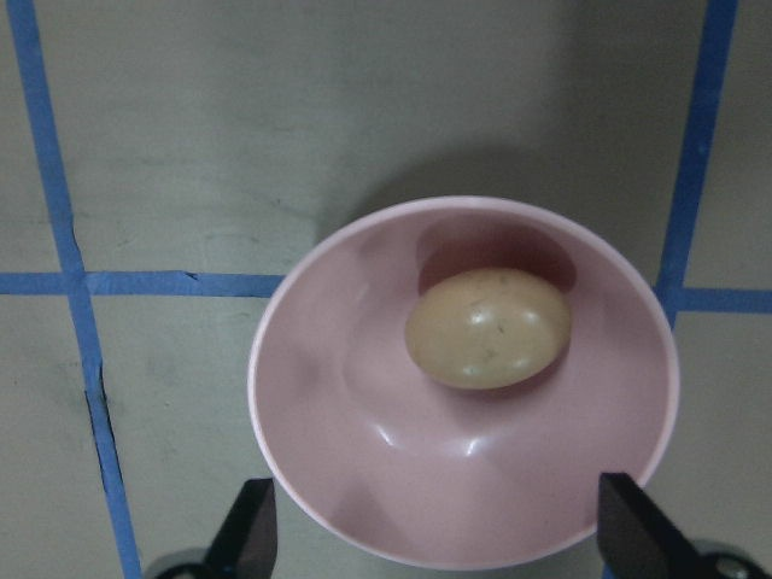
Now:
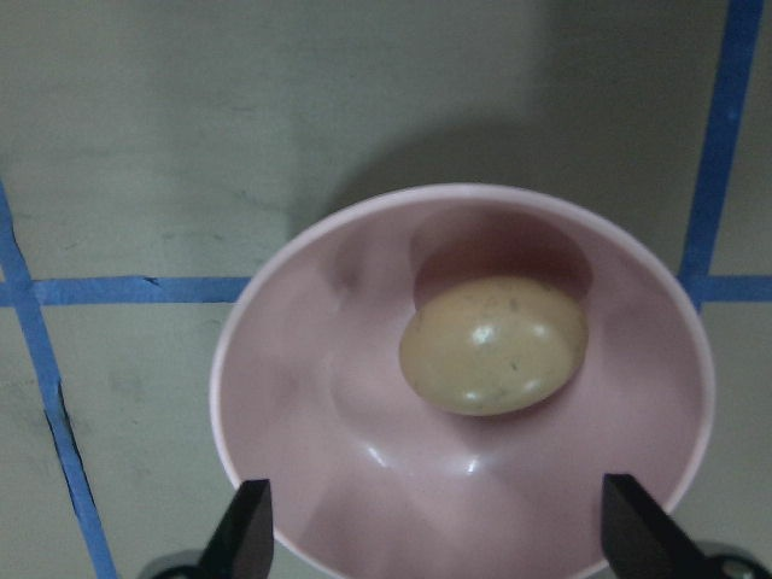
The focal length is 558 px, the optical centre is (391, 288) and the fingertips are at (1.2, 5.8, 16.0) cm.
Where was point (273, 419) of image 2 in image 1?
[297, 401]
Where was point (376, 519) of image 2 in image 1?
[387, 497]
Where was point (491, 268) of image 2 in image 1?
[487, 264]
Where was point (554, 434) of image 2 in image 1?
[541, 413]
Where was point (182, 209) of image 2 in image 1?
[224, 213]
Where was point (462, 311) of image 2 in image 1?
[461, 295]
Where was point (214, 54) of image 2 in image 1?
[260, 83]
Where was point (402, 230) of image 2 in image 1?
[414, 234]
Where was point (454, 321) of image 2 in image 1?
[454, 304]
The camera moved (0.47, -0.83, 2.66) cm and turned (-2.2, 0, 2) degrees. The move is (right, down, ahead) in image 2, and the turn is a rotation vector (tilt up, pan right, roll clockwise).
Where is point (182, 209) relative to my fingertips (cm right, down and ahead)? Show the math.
Same point in image 1: (224, 213)
Lens distortion: small
Corrected for the turn = (224, 213) rotated by (2.2, 0, -2) degrees = (220, 197)
Parallax in x = 220 - 182 = 38 px
Pixels from centre = 220 - 391 = -171 px
Depth = (focal length · move right - pixels from centre · move ahead) / parallax = (558 · 0.47 - (-171) · 2.66) / 38 = (262.26 - (-454.86)) / 38 = 717.12 / 38 = 18.9 cm
Right of the camera = (x - centre x) · depth / focal length = (182 - 391) · 18.9 / 558 = -7.1 cm
Down from the camera = (y - centre y) · depth / focal length = (209 - 288) · 18.9 / 558 = -2.7 cm
Offset = (right, down, depth) - fingertips = (-7.1, -2.7, 18.9) - (1.2, 5.8, 16.0) = (-8.3, -8.5, 2.9) cm
Between the fingers? no
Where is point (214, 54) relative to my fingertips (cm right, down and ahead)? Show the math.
Same point in image 1: (260, 83)
Lens distortion: small
Corrected for the turn = (260, 83) rotated by (2.2, 0, -2) degrees = (250, 63)
Parallax in x = 250 - 214 = 36 px
Pixels from centre = 250 - 391 = -141 px
Depth = (focal length · move right - pixels from centre · move ahead) / parallax = (558 · 0.47 - (-141) · 2.66) / 36 = (262.26 - (-375.06)) / 36 = 637.32 / 36 = 17.7 cm
Right of the camera = (x - centre x) · depth / focal length = (214 - 391) · 17.7 / 558 = -5.6 cm
Down from the camera = (y - centre y) · depth / focal length = (54 - 288) · 17.7 / 558 = -7.4 cm
Offset = (right, down, depth) - fingertips = (-5.6, -7.4, 17.7) - (1.2, 5.8, 16.0) = (-6.8, -13.2, 1.7) cm
Between the fingers? no
